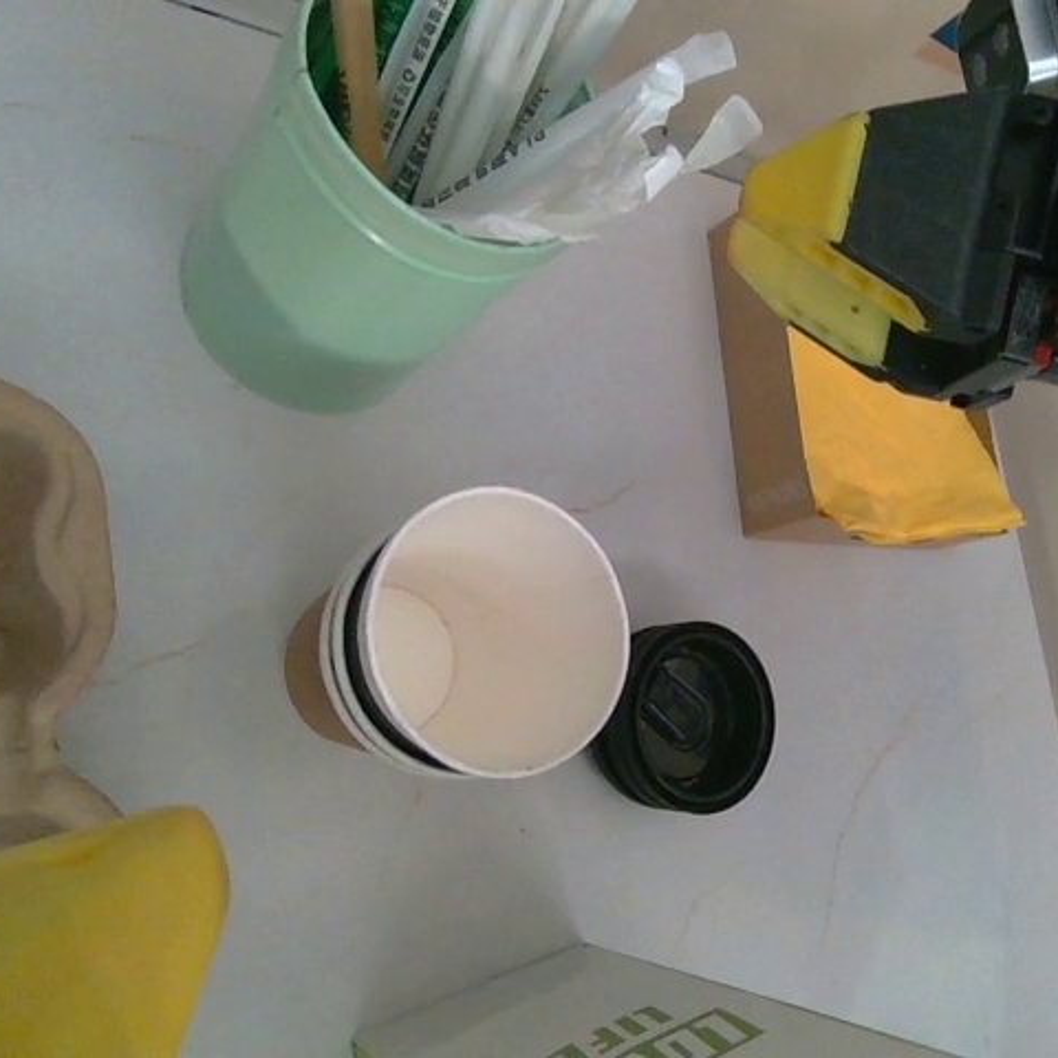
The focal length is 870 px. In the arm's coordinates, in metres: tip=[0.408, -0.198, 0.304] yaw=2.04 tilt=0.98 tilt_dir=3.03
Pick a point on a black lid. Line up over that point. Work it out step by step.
Black lid: pixel (686, 743)
Where the gripper would land: (149, 828)
Offset right in the image ≈ 0.225 m
Offset up in the image ≈ 0.036 m
Image right, in the arm's axes = (cos(yaw), sin(yaw)) = (cos(2.04), sin(2.04)) = (-0.452, 0.892)
Image up, in the arm's axes = (-sin(yaw), cos(yaw)) = (-0.892, -0.452)
Move = offset right * image right + offset up * image up = 0.225 * (-0.452, 0.892) + 0.036 * (-0.892, -0.452) = (-0.134, 0.184) m
New position = tip + move = (0.408, -0.198) + (-0.134, 0.184) = (0.274, -0.014) m
Distance to move = sqrt((-0.134)^2 + 0.184^2) = 0.228 m
Lined up before moving (within 0.02 m)? 0.228 >= 0.02, so no
